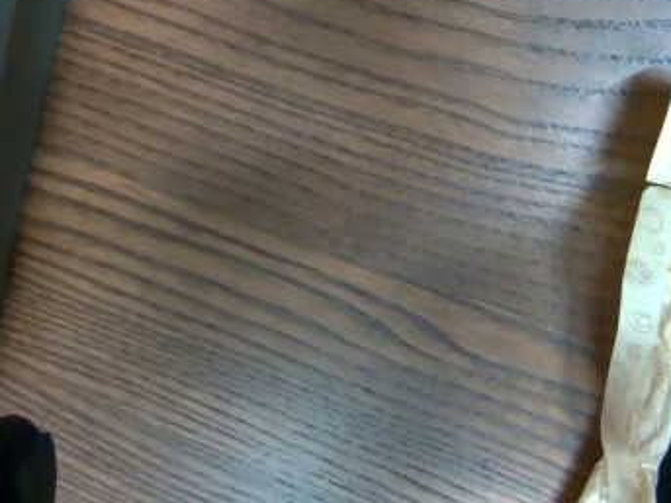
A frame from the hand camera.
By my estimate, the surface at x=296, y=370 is 18.8 cm from the camera.
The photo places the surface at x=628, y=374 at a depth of 14.0 cm.
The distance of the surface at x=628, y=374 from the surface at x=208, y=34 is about 13.6 cm.
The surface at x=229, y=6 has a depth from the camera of 17.0 cm.
